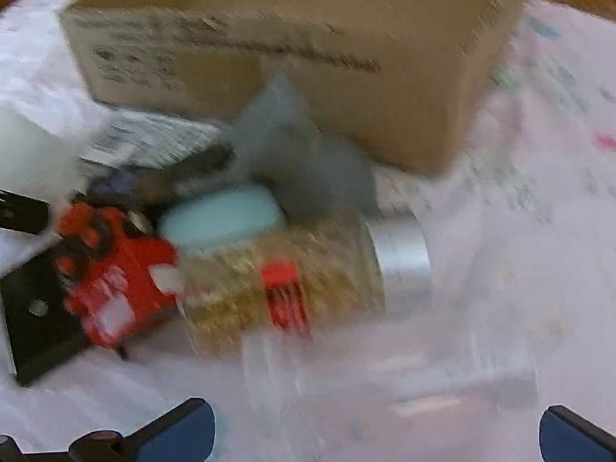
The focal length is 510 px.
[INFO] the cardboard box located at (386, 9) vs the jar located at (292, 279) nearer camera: the jar
